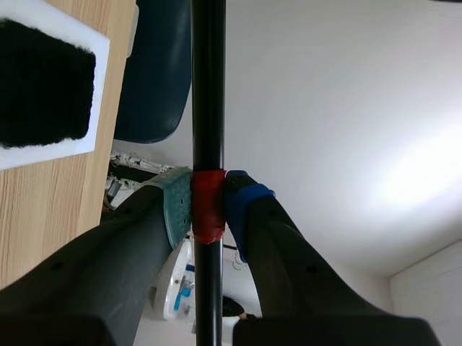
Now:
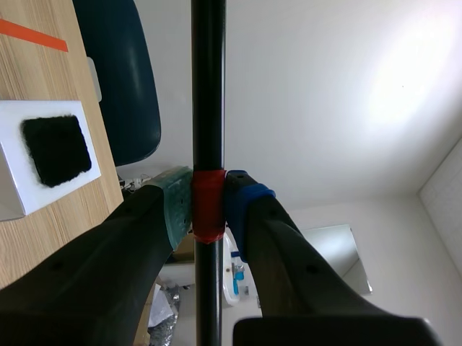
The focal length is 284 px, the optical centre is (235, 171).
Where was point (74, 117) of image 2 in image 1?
[92, 55]
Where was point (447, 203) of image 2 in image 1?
[415, 300]
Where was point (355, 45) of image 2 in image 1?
[398, 116]
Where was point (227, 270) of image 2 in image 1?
[176, 282]
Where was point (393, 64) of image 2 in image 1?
[424, 148]
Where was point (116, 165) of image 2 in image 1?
[114, 140]
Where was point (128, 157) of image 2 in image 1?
[131, 135]
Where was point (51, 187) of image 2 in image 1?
[5, 146]
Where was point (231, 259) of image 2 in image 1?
[184, 272]
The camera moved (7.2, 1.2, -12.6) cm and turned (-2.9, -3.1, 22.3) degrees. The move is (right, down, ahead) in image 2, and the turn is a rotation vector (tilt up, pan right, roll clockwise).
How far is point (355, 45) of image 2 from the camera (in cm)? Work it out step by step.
In image 1: (398, 116)
Lens distortion: small
With the camera's turn undone = (398, 116) rotated by (2.9, 3.1, -22.3) degrees = (384, 35)
Shift in x = 384 - 355 = 29 px
Pixels from centre = 384 - 235 = 149 px
Depth = (focal length * move right - pixels from centre * move ahead) / shift = (284 * 7.2 - 149 * (-12.6)) / 29 = (2044.8 - (-1877.4)) / 29 = 3922.2 / 29 = 135.2 cm
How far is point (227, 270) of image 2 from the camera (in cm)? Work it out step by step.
In image 1: (176, 282)
Lens distortion: small
With the camera's turn undone = (176, 282) rotated by (2.9, 3.1, -22.3) degrees = (235, 276)
Shift in x = 235 - 227 = 8 px, too small to triangulate
Depth by eye: about 247.5 cm
